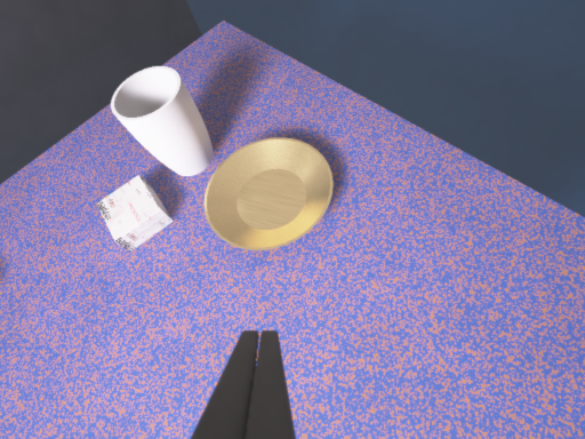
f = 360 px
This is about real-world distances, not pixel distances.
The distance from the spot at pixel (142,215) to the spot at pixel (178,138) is 9.9 cm.
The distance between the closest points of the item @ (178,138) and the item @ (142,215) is 3.1 cm.
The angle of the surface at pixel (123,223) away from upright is 90°.
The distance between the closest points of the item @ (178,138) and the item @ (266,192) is 2.9 cm.
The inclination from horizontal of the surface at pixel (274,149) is 35°.
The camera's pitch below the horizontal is 59°.
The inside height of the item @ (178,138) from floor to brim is 11.3 cm.
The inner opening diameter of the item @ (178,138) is 7.4 cm.
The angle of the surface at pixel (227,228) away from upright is 55°.
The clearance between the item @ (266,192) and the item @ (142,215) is 5.0 cm.
